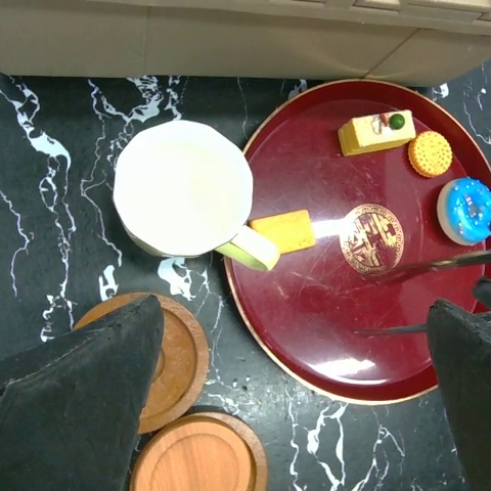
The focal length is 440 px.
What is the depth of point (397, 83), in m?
0.444
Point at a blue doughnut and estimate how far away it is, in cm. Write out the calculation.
Location: (465, 202)
Edges: (467, 178), (467, 244)
Apparent span = 244 - 178 = 66 px
Physical span ≈ 6.7 cm
Distance = focal length × physical span / apparent span = 440 × 6.7 / 66 = 44.7 cm
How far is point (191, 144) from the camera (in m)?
0.268
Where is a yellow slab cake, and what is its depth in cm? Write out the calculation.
Location: (378, 132)
Edges: (340, 139), (413, 125)
Apparent span = √((413 - 340)² + (139 - 125)²) = 74 px
Physical span ≈ 7.0 cm
Distance = focal length × physical span / apparent span = 440 × 7.0 / 74 = 41.6 cm
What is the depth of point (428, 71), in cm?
41.7
